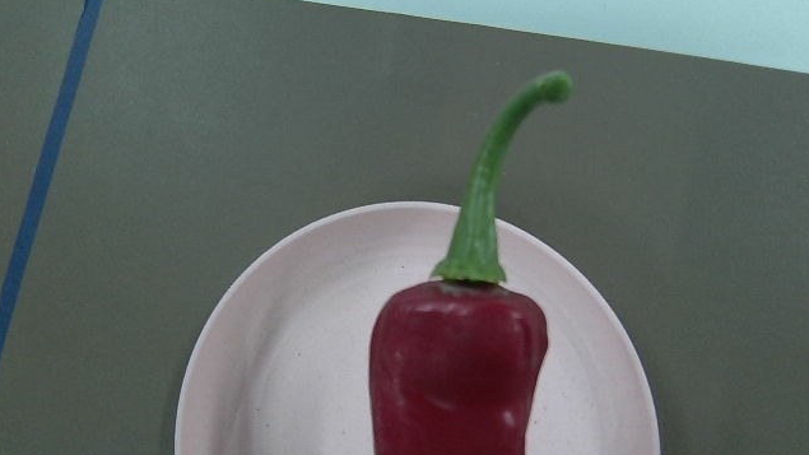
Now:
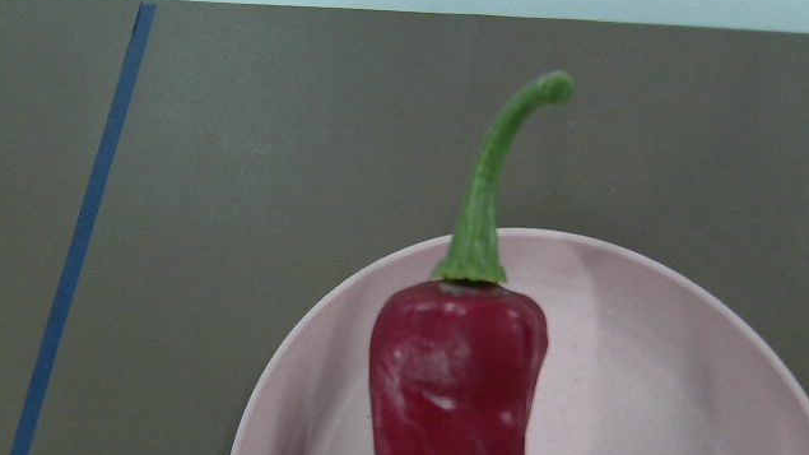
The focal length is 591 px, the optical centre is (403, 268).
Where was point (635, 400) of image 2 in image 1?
hidden
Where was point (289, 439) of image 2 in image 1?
[232, 372]
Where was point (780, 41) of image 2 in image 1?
[641, 56]
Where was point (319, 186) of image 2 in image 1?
[259, 157]
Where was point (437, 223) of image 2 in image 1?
[361, 195]
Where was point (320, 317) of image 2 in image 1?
[259, 271]
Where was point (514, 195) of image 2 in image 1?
[425, 173]
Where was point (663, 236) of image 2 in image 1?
[541, 212]
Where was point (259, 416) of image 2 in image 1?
[206, 352]
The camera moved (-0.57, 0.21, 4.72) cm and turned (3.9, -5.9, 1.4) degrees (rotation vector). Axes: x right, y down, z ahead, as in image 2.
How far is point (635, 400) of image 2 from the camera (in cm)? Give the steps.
In image 1: hidden, so can't triangulate
Depth by eye ≈ 21.0 cm
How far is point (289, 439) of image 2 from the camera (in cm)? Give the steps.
In image 1: (232, 372)
Lens distortion: small
Corrected for the turn = (232, 372) rotated by (-3.9, 5.9, -1.4) degrees = (297, 414)
Disparity in y = 414 - 439 = -25 px
Pixels from centre = 414 - 268 = 146 px
Depth = (focal length * move down - pixels from centre * move ahead) / disparity = (591 * 0.21 - 146 * 4.72) / (-25) = (124.11 - 689.12) / (-25) = -565.01 / (-25) = 22.6 cm
